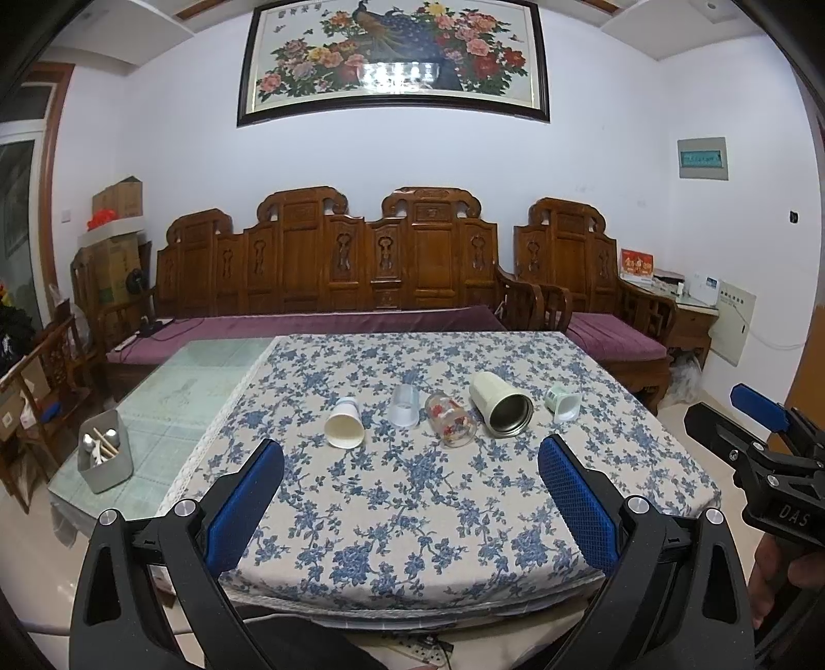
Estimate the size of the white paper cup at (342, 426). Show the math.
True size ≈ 8.7 cm
Opposite edges: (337, 401), (348, 449)
Size in pixels = √((348 − 337)² + (449 − 401)²) = 49 px
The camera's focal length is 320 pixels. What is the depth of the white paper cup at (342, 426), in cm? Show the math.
Distance = focal length × true size / size in pixels = 320 × 8.7 / 49 = 56.8 cm
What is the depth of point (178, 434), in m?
0.521
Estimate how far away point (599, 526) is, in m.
0.067
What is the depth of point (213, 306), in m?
1.595
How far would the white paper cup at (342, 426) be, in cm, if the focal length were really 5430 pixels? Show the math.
Distance = focal length × true size / size in pixels = 5430 × 8.7 / 49 = 964.1 cm
